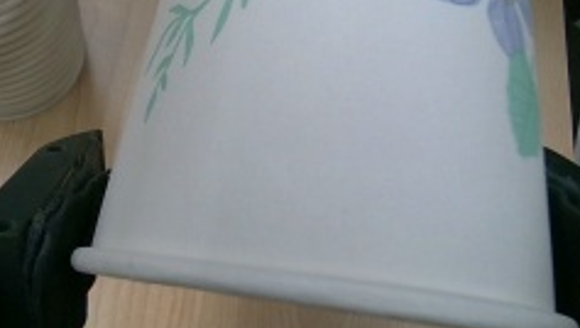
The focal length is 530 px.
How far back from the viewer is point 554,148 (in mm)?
294

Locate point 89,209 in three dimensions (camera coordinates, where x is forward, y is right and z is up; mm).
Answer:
(77, -30, -7)

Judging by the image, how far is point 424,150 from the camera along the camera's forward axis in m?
0.061

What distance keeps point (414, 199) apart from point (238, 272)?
0.82 inches

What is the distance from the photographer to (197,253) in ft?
0.197

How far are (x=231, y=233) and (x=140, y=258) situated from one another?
0.039ft

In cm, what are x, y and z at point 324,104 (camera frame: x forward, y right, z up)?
(6.0, 0.4, 0.7)

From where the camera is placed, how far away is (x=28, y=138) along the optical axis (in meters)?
0.224

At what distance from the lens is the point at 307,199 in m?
0.059

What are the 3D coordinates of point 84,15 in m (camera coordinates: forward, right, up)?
(0.250, -0.101, 0.072)

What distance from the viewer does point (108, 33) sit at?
0.819ft

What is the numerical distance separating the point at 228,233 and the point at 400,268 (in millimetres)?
19

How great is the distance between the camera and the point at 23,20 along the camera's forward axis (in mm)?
173

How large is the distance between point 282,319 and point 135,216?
172mm

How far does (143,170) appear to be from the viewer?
0.067m

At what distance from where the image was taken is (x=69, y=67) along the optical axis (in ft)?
0.731
